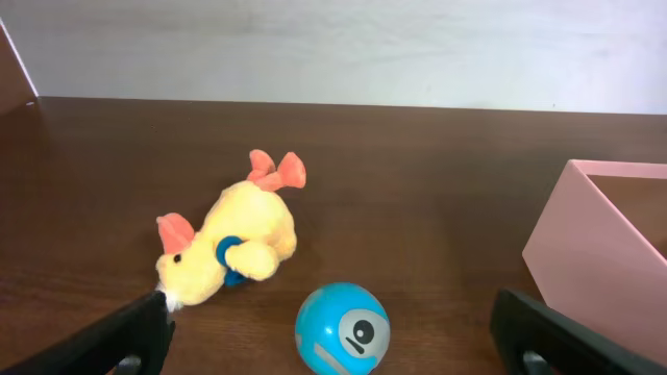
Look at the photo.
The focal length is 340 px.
1. Viewed upside down, would the blue ball located at (341, 332) look higher in the photo than the yellow plush duck located at (244, 241)?
Options: no | yes
yes
2. Should the gripper head right in the camera's view if it wants to get sideways closer to the yellow plush duck located at (244, 241)?
Options: no | yes
no
3. Which of the blue ball located at (341, 332) or the yellow plush duck located at (244, 241) leaves more empty space between itself and the bottom of the image?
Options: the yellow plush duck | the blue ball
the yellow plush duck
